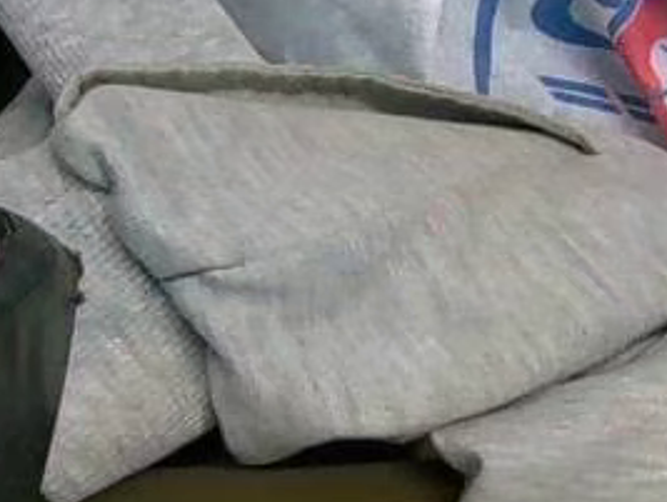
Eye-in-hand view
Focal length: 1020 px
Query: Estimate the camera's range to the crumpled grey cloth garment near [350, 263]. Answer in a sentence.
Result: Measured from the camera, the crumpled grey cloth garment near [350, 263] is 21.6 centimeters away.
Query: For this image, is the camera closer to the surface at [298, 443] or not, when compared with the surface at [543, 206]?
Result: yes
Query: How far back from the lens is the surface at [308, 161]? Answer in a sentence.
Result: The z-distance from the camera to the surface at [308, 161] is 22.6 centimeters.
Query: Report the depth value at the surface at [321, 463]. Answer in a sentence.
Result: The distance between the lens and the surface at [321, 463] is 22.4 centimeters.
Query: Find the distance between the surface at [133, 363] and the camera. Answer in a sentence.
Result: Along the camera's viewing axis, the surface at [133, 363] is 19.8 centimeters out.
